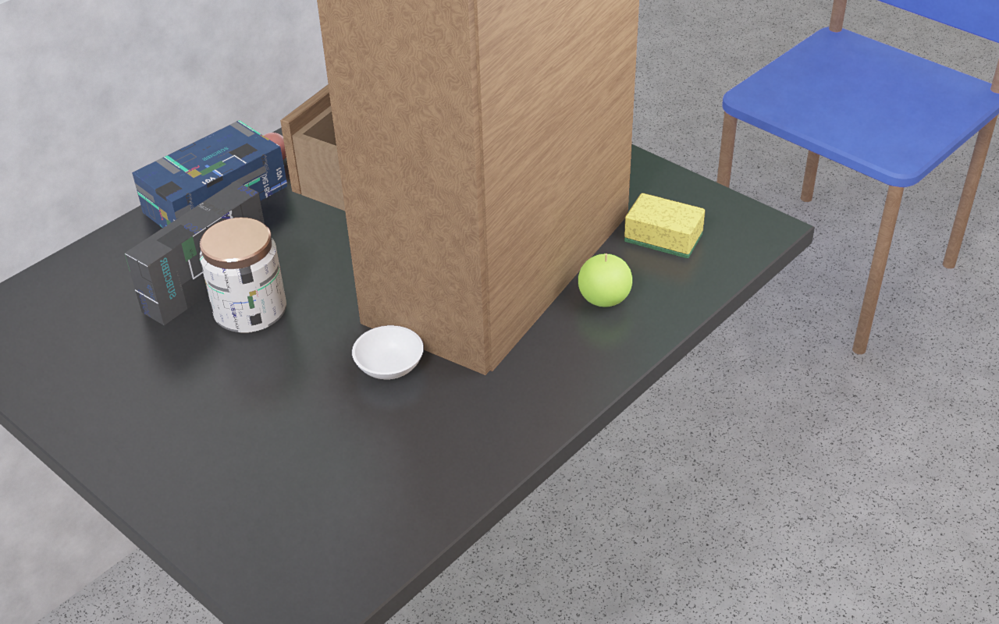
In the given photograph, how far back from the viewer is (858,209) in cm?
298.1

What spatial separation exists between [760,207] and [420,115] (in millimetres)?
582

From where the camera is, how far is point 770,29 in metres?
3.642

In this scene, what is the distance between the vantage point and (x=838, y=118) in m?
2.450

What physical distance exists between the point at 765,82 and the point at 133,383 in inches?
63.42

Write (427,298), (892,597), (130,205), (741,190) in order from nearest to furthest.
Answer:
1. (427,298)
2. (130,205)
3. (892,597)
4. (741,190)

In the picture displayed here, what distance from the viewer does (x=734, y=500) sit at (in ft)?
7.617

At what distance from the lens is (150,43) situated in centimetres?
180.6

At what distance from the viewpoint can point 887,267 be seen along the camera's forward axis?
2815mm

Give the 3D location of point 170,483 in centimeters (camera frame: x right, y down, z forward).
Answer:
(-33.9, 17.7, 127.5)

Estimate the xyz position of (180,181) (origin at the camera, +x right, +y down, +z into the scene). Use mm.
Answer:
(-403, -165, 1564)

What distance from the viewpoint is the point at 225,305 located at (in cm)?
141.3

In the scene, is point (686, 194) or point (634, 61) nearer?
point (634, 61)

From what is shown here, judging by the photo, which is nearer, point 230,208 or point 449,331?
point 449,331

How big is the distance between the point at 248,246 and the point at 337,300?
0.471 feet

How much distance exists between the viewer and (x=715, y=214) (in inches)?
62.69

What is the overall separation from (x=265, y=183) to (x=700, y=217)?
0.568m
